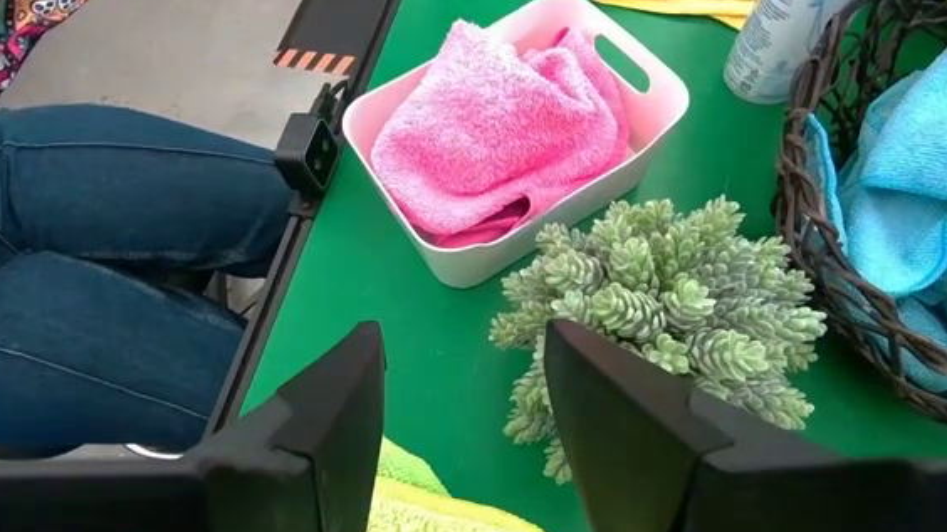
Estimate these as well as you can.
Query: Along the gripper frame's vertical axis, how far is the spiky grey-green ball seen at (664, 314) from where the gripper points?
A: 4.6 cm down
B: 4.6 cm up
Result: A
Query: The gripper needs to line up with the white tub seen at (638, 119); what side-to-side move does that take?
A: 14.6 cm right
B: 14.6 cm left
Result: A
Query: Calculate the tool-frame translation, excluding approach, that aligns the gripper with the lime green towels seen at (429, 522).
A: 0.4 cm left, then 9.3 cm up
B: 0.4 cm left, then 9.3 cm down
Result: B
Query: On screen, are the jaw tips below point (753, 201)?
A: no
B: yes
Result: B
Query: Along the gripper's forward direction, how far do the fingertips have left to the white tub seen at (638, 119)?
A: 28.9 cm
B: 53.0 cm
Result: A
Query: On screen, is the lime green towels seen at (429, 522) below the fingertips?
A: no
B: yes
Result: B
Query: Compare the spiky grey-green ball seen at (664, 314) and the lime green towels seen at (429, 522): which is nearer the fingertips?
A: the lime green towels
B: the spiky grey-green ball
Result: A
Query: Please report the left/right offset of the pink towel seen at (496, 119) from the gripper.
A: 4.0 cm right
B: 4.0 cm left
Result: A
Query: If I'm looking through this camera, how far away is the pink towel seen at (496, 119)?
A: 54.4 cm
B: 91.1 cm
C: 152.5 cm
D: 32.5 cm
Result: D
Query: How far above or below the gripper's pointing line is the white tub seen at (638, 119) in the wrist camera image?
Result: 1.5 cm up
